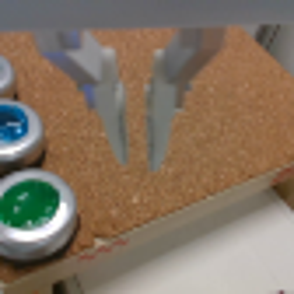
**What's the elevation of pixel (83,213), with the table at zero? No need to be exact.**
0cm.

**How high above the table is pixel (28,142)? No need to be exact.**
4cm.

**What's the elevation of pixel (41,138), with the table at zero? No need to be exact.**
4cm.

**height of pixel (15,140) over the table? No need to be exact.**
4cm.

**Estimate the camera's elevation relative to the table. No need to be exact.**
28cm.

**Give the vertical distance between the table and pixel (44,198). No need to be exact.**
4cm.

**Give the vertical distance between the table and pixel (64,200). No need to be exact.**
4cm.

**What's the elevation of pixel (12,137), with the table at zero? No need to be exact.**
4cm.

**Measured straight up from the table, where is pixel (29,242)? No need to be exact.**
3cm.

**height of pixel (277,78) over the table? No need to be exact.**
0cm.

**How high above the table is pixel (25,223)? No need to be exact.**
4cm.

